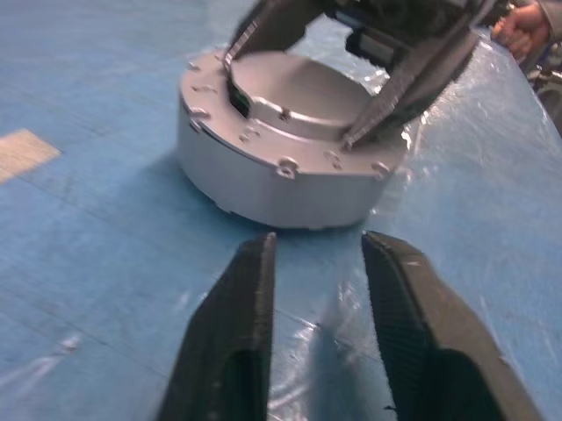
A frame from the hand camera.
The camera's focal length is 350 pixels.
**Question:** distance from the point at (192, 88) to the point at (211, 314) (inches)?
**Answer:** 3 in

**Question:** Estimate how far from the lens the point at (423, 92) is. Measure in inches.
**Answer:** 5 in

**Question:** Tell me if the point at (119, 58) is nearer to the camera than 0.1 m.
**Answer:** nope

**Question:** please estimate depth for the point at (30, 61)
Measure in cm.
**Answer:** 19 cm

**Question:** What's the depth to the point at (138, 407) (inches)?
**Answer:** 3 in

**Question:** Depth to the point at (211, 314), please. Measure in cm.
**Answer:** 6 cm

